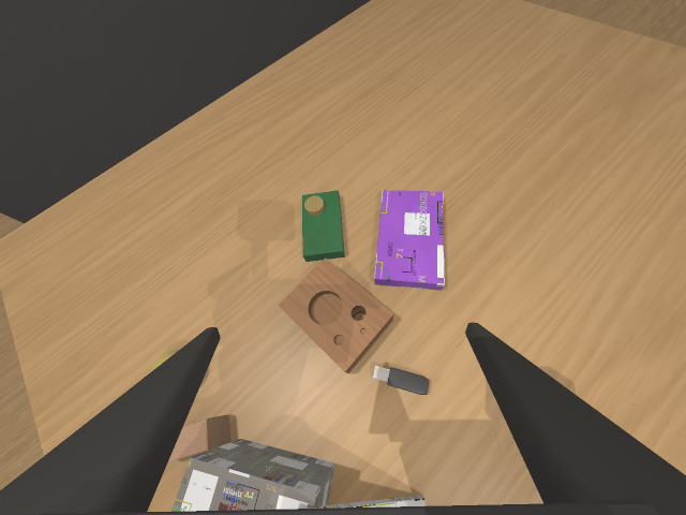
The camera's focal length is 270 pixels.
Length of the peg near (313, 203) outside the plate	0.008 m
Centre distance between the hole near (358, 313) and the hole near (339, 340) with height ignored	0.033 m
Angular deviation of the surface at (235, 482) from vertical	90°
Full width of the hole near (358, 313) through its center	0.015 m
